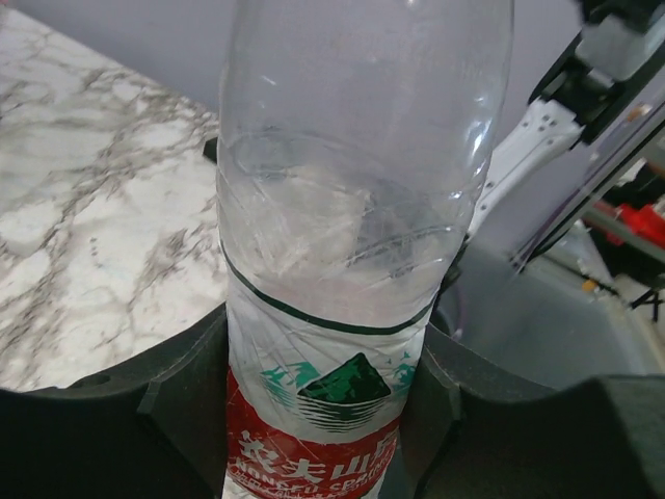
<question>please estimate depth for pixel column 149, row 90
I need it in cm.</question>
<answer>67.7 cm</answer>
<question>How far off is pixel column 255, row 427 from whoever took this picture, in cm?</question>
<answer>10.1 cm</answer>
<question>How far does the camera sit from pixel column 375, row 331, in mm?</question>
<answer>83 mm</answer>
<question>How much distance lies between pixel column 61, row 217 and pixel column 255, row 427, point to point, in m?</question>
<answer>0.437 m</answer>
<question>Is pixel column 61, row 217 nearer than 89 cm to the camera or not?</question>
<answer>yes</answer>
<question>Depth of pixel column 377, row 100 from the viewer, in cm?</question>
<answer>6.8 cm</answer>
